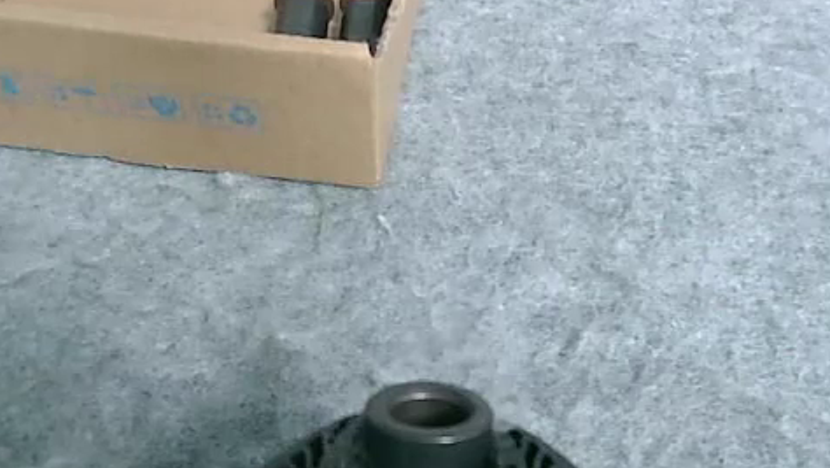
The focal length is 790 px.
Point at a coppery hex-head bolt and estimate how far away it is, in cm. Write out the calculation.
Location: (303, 0)
Opposite edges: (275, 6), (333, 6)
Size in pixels = 333 - 275 = 58 px
Actual size ~ 1.9 cm
Depth = focal length * actual size / size in pixels = 790 * 1.9 / 58 = 25.9 cm
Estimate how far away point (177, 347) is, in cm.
20.8
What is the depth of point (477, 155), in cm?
25.6
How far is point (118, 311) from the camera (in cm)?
21.3
